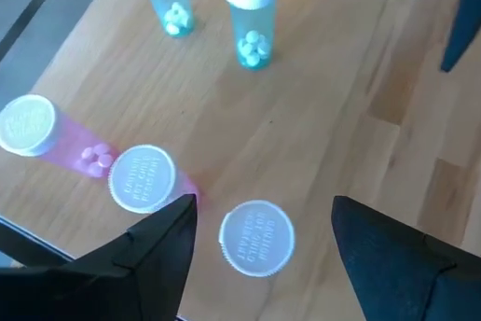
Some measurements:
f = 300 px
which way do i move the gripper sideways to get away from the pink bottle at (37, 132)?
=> Right
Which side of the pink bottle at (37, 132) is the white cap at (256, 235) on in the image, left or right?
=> Right
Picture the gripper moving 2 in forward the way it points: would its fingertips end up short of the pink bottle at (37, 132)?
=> No
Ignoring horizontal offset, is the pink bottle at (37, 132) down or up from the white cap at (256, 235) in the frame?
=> Up
